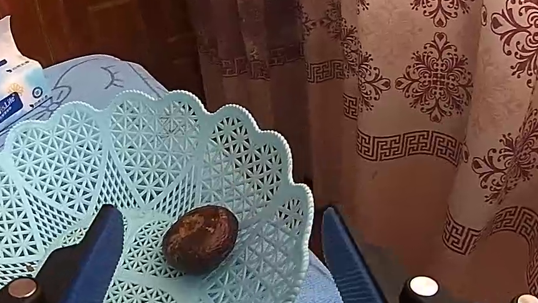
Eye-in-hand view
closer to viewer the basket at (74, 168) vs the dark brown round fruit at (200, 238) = the dark brown round fruit
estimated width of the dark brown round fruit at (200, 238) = 4.2cm
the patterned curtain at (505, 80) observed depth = 29.2cm
